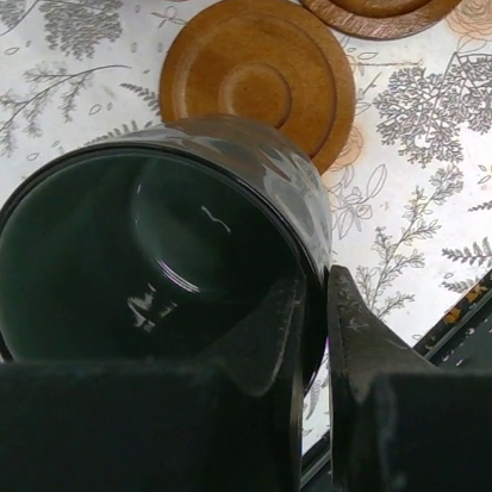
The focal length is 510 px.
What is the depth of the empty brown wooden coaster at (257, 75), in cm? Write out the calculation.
Physical size ≈ 10.4 cm
Opposite edges: (173, 42), (354, 102)
Size in the image = sqrt((354 - 173)^2 + (102 - 42)^2) = 191 px
Distance = focal length * physical size / size in the image = 510 * 10.4 / 191 = 27.8 cm
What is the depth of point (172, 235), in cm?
18.2
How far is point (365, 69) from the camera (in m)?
0.282
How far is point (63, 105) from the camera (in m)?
0.303
